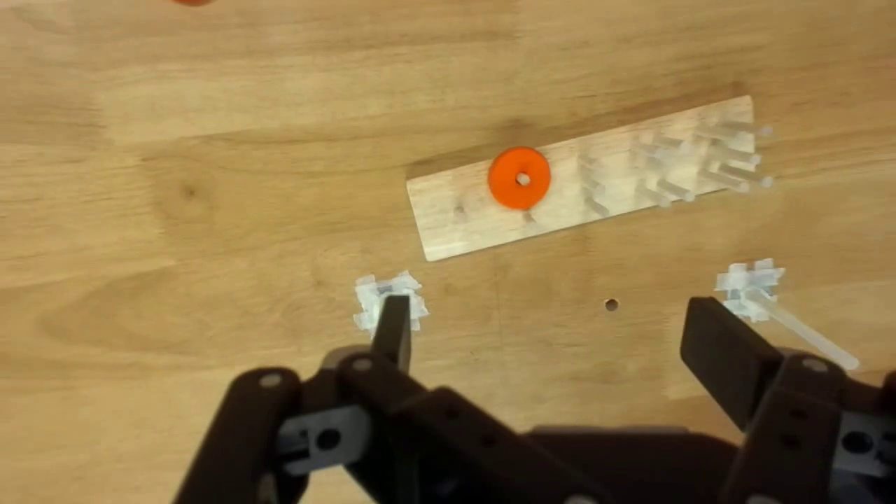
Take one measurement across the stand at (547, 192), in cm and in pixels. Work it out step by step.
Physical size ≈ 21.3 cm
Endpoints: (416, 225), (754, 141)
Apparent size = √((754 − 416)² + (225 − 141)²) = 348 px
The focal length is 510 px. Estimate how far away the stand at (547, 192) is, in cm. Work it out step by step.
Distance from the camera = focal length × physical size ÷ apparent size = 510 × 21.3 ÷ 348 = 31.2 cm
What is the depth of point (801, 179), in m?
0.336
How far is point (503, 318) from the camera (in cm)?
35.0
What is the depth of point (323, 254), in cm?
32.8
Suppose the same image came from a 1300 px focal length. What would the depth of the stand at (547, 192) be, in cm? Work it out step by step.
Distance from the camera = focal length × physical size ÷ apparent size = 1300 × 21.3 ÷ 348 = 79.6 cm
